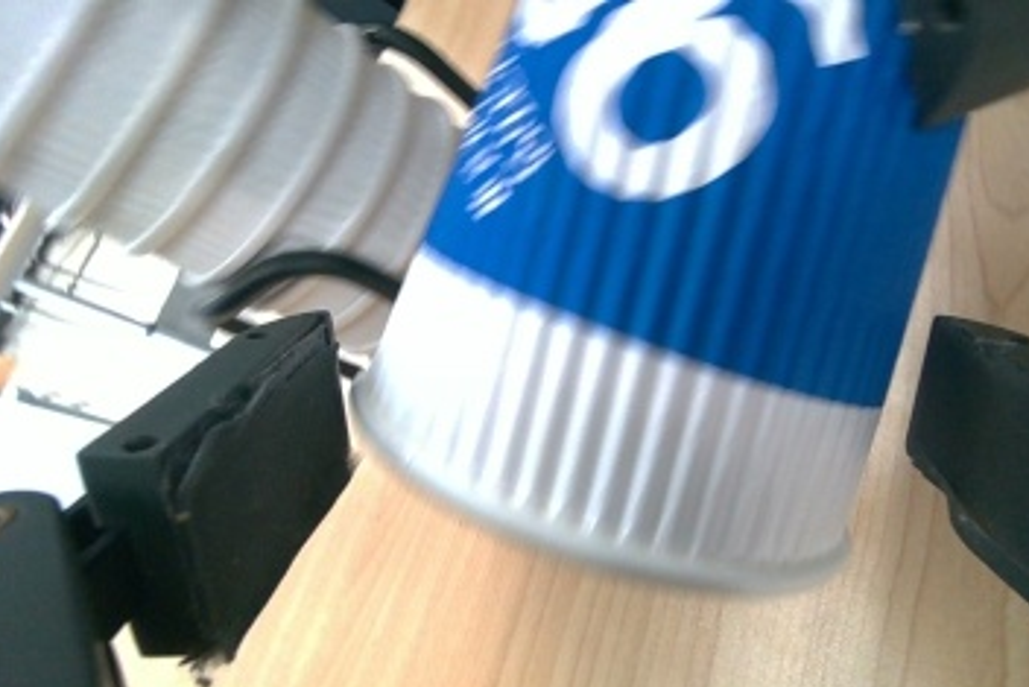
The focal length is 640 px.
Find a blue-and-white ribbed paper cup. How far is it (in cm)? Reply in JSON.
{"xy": [624, 384], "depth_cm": 6.9}
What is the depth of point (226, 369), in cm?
7.8
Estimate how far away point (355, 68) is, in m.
0.147
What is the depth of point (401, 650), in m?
0.253
